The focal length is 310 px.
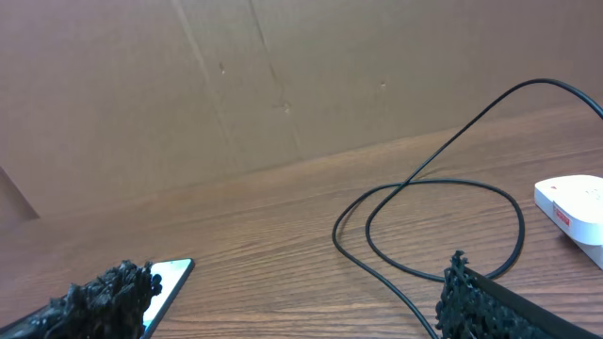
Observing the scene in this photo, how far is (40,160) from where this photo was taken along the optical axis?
80.0 cm

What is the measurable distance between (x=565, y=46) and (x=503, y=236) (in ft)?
1.272

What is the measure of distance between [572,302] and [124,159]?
0.832 m

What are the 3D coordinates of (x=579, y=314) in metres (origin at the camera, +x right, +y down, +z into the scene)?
(0.215, 0.112, 0.233)

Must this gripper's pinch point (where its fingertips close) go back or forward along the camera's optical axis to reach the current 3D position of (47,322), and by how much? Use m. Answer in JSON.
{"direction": "back", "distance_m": 0.036}

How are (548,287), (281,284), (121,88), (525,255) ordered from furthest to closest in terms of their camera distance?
(121,88)
(281,284)
(525,255)
(548,287)

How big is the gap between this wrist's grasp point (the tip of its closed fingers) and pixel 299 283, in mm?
273

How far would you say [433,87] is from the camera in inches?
21.85

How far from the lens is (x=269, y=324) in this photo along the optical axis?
314mm

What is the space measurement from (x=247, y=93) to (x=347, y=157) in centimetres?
24.0

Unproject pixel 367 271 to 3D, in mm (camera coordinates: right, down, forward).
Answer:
(73, 110, 323)

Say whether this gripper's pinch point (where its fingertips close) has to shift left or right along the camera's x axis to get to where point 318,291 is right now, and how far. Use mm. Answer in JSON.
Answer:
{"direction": "right", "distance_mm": 22}

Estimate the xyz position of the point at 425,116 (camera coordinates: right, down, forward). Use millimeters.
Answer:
(241, -99, 580)

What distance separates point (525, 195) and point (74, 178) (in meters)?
0.973

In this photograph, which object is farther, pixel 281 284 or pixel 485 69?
pixel 485 69

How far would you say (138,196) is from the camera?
79.2 centimetres

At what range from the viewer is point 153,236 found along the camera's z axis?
0.564 metres

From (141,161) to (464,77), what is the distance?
2.368 feet

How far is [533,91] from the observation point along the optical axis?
52.8 centimetres

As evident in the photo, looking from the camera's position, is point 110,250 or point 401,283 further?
point 110,250

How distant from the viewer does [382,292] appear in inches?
12.00

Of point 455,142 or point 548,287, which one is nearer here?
point 548,287

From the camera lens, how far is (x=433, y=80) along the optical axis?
55.0cm

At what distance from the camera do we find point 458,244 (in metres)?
0.328

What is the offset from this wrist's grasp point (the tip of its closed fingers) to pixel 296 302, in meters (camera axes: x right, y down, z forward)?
(-0.003, 0.110, 0.233)

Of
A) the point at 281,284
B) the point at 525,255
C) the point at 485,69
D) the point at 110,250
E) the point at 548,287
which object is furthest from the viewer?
the point at 110,250

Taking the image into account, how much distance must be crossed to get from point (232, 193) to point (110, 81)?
368 mm
